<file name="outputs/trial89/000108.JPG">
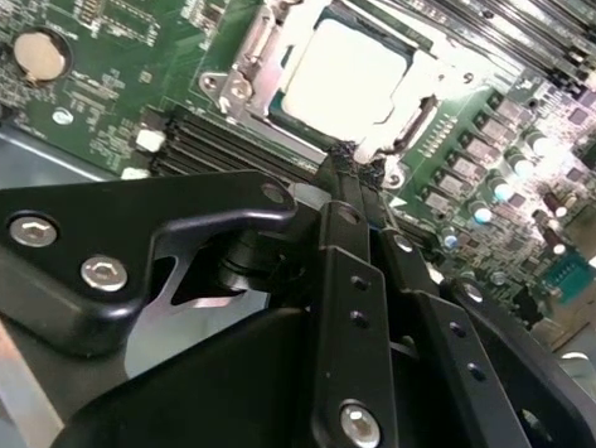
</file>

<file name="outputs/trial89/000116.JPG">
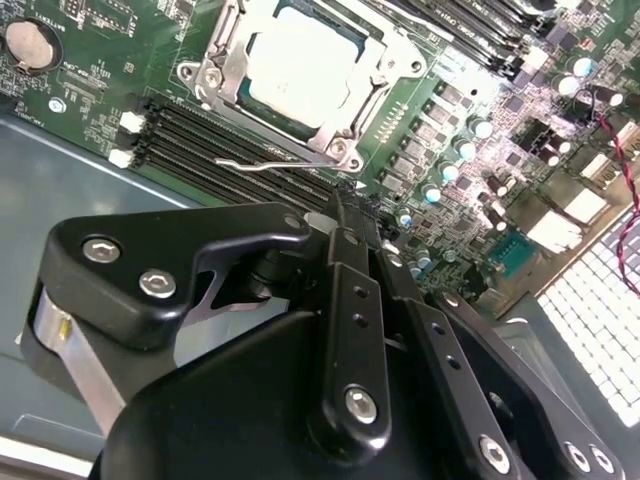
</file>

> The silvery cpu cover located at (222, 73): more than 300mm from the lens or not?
No.
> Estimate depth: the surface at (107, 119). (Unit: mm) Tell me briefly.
Depth: 201mm.
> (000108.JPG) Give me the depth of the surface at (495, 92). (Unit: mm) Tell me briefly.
Close to 211mm.
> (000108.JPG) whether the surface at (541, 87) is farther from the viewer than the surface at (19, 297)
Yes.
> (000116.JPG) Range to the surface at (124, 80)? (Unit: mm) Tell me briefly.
192mm.
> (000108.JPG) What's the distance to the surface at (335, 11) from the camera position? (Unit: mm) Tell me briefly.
Estimated at 192mm.
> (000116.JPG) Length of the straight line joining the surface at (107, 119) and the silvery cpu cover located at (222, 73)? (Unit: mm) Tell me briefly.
Just about 68mm.
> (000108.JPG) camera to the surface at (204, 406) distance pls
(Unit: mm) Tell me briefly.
The camera is 64mm from the surface at (204, 406).
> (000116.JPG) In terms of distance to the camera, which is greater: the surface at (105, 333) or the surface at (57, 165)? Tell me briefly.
Farther: the surface at (57, 165)
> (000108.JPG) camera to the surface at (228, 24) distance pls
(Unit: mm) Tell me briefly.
200mm.
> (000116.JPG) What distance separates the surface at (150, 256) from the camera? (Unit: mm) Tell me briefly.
It's 77mm away.
